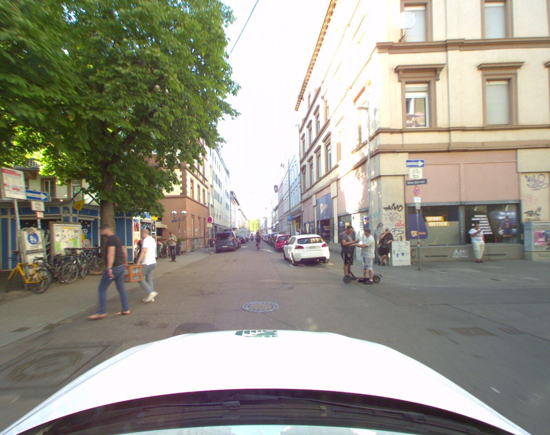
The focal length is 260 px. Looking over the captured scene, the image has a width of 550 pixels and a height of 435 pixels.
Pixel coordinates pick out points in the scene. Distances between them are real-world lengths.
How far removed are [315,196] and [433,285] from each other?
54.3ft

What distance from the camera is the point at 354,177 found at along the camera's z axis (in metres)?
15.0

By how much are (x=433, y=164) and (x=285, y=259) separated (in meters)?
8.49

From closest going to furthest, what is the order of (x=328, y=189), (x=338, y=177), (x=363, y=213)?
(x=363, y=213)
(x=338, y=177)
(x=328, y=189)

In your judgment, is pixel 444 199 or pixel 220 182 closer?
pixel 444 199

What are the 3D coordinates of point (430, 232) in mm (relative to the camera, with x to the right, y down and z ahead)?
(6878, 677, 12176)

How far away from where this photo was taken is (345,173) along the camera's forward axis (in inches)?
633

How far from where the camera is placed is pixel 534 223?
12.0 m

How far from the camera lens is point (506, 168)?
12.4m

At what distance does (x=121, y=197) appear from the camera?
10.3 meters

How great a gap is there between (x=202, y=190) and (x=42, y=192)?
22397 mm

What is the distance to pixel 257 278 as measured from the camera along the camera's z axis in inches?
338

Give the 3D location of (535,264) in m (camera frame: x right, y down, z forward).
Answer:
(9.96, 1.83, 10.77)

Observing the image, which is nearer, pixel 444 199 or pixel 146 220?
pixel 444 199

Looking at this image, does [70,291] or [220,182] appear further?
[220,182]

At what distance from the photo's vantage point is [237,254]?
19.2 metres

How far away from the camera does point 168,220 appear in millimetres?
22492

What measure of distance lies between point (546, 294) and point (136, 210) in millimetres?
14486

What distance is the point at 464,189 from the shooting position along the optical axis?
1223 centimetres

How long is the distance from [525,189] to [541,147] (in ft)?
6.28

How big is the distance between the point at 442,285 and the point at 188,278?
7.93m

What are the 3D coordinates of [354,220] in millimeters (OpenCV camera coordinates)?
(4428, 221, 15186)

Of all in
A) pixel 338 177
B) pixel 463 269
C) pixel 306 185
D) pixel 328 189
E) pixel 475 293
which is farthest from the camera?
pixel 306 185
